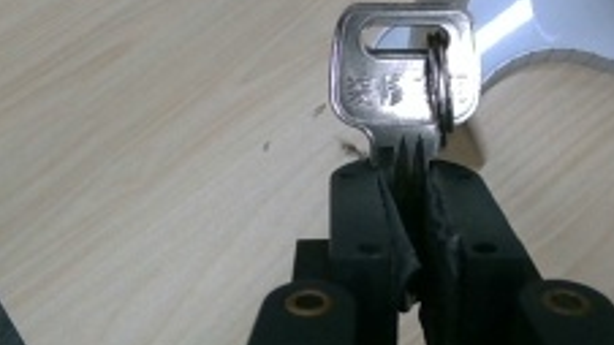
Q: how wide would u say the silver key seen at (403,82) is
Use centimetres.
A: 3.0 centimetres
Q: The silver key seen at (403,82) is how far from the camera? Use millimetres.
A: 117 millimetres
